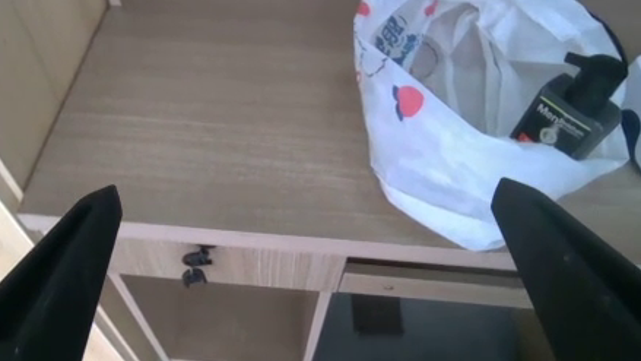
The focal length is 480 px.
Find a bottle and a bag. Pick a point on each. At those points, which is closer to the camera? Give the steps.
Bottle: pixel (570, 120), depth ≈ 40.2 cm
Bag: pixel (469, 28), depth ≈ 57.7 cm
Depths: 40.2 < 57.7
Closer to the camera: bottle
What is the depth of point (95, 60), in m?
0.558
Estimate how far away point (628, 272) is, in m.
0.093
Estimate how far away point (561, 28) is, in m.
0.517
